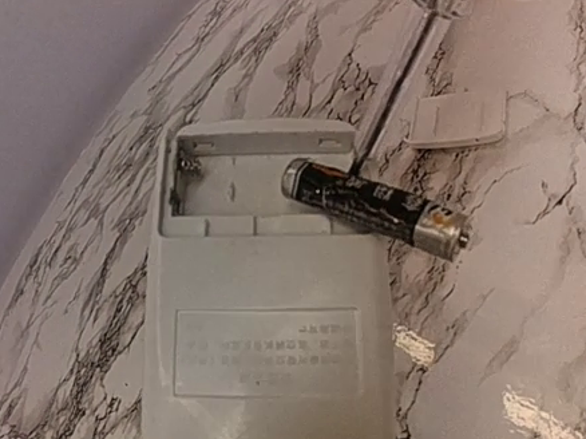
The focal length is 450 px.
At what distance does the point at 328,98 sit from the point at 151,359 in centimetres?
21.9

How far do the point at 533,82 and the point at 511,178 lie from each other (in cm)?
5.5

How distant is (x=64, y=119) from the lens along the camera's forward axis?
519mm

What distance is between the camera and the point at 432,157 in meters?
0.20

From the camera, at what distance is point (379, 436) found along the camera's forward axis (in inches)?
3.20

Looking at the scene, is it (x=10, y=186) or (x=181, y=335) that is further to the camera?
(x=10, y=186)

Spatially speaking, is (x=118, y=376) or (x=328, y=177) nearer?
(x=328, y=177)

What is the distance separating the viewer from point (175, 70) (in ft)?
1.49

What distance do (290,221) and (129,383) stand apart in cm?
20.7

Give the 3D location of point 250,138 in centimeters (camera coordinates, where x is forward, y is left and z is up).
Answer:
(11.2, 1.0, 2.0)

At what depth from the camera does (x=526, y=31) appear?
8.07 inches

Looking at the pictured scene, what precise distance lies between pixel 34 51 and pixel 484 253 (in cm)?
54.1

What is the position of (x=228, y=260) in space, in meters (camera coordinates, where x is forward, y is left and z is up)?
(0.095, 0.014, -0.009)

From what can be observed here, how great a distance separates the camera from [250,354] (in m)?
0.09

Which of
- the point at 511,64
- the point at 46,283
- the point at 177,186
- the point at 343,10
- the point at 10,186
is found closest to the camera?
the point at 177,186

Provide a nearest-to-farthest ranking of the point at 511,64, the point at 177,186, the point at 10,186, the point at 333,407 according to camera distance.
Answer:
1. the point at 333,407
2. the point at 177,186
3. the point at 511,64
4. the point at 10,186

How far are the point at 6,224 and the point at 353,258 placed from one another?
0.56 m

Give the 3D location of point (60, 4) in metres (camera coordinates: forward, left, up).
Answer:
(0.469, 0.285, 0.271)

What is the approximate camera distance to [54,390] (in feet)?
0.99

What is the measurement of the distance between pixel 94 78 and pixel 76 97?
1.31 inches

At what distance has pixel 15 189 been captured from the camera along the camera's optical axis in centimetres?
50.2

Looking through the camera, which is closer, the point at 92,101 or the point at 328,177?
the point at 328,177

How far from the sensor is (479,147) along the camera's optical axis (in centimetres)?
19.2
